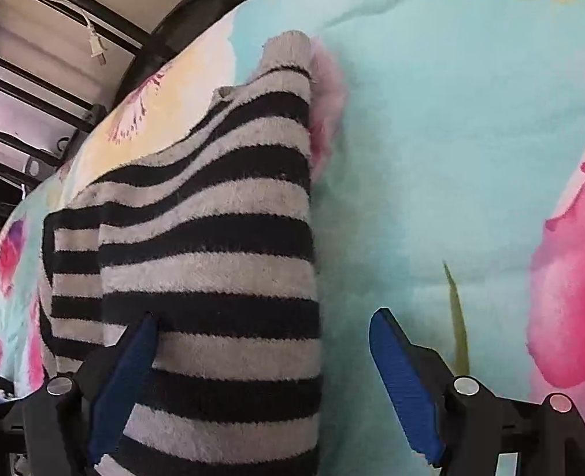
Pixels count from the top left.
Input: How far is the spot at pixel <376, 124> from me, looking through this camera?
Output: 5.5 in
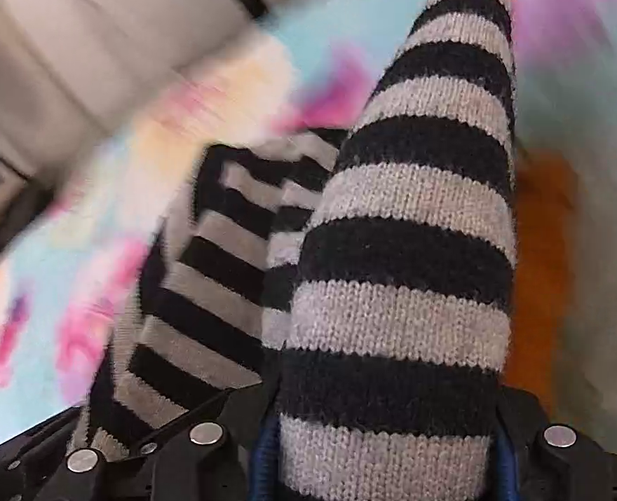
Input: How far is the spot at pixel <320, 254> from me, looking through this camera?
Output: 3.5 in
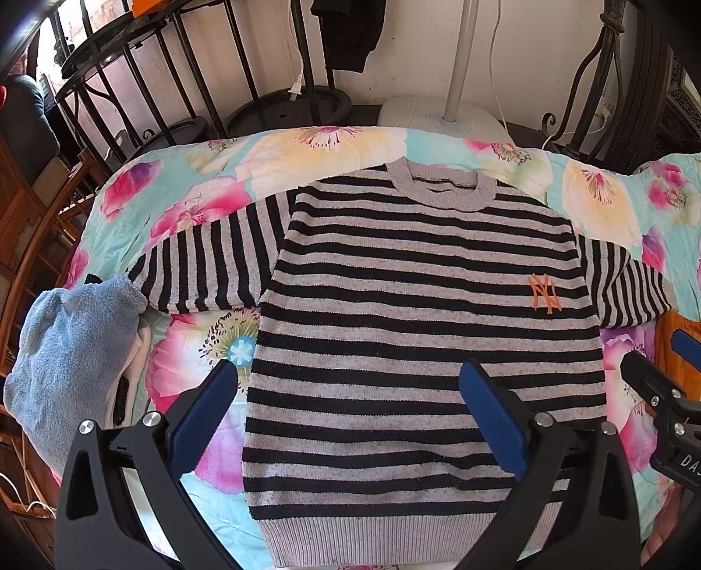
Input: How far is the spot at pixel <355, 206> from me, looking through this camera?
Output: 12.9 in
